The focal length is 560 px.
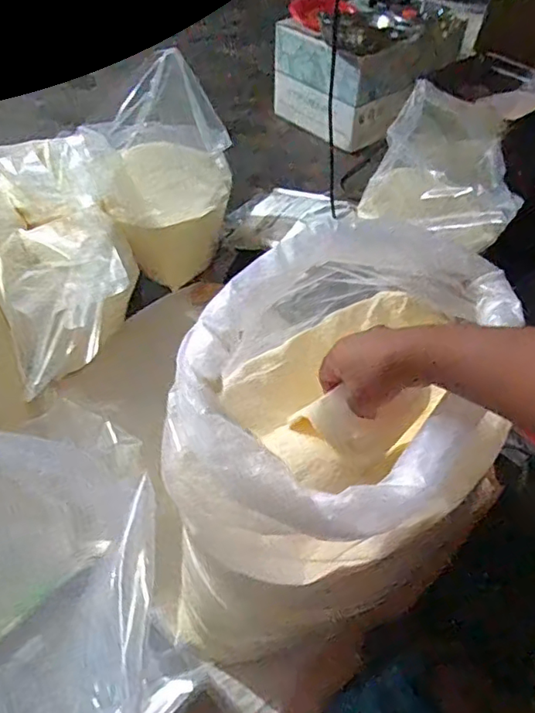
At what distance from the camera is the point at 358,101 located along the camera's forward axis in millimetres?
1405

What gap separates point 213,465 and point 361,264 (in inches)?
14.41

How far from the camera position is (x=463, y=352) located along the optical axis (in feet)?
1.442

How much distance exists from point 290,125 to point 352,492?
1.423 metres

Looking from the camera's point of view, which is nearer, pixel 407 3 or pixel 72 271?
pixel 72 271

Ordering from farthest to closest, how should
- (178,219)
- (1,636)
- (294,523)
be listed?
(178,219)
(1,636)
(294,523)

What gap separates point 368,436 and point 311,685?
32.6 cm

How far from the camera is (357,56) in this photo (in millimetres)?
1346

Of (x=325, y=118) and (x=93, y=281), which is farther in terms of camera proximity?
(x=325, y=118)

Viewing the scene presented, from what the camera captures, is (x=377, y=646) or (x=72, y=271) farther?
(x=72, y=271)

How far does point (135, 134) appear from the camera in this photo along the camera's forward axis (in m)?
0.992

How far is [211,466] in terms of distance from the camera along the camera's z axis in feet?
1.424

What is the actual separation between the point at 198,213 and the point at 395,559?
2.373ft

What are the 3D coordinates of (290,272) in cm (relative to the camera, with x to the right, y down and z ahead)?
(2.4, -8.9, 59.2)

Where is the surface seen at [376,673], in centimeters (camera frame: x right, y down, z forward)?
(13.5, 39.1, 68.7)

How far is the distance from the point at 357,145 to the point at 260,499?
1268mm

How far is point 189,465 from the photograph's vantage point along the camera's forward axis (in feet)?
1.495

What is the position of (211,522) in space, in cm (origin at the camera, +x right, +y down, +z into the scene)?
(-4.8, 14.1, 47.3)

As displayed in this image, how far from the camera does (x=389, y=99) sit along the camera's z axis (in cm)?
142.8

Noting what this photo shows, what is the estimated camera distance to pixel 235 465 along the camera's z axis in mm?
418

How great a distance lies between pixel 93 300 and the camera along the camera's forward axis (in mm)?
884

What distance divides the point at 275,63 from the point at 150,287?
84.5 cm

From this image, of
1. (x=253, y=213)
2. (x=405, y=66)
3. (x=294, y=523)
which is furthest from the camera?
(x=405, y=66)
